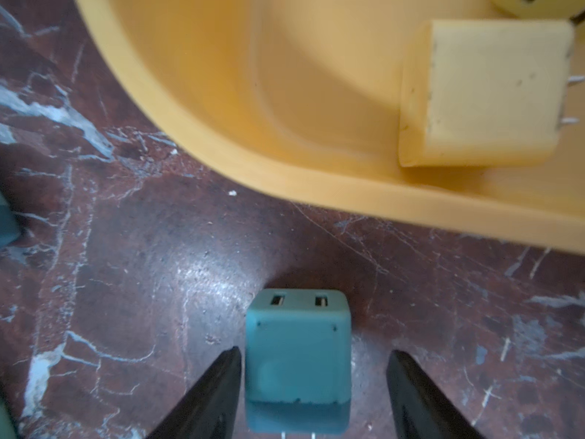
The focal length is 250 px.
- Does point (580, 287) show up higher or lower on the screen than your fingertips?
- Higher
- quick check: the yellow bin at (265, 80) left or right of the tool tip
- Left
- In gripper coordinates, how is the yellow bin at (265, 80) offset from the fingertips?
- Left 2.0 cm, then up 9.0 cm, then forward 5.0 cm
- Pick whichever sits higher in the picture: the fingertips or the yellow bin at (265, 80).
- The yellow bin at (265, 80)
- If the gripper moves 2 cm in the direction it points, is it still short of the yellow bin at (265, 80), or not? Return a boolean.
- True
